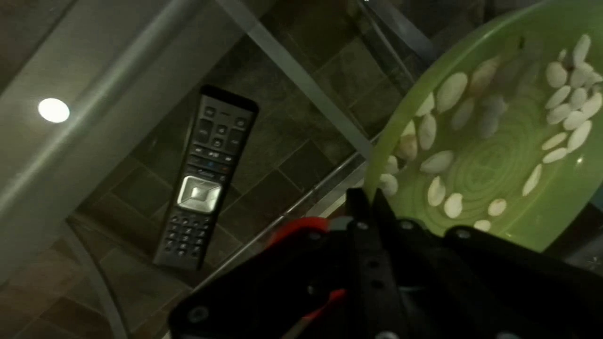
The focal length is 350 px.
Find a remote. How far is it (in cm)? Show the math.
Pixel: (223, 121)
Endpoints: (179, 173), (227, 188)
Size in the image = √((227 - 179)² + (188 - 173)²) = 50 px
True size ≈ 4.5 cm
Depth = focal length × true size / size in the image = 350 × 4.5 / 50 = 31.5 cm
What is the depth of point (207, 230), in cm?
33.9
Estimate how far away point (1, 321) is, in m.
1.289
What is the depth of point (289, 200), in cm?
123.3
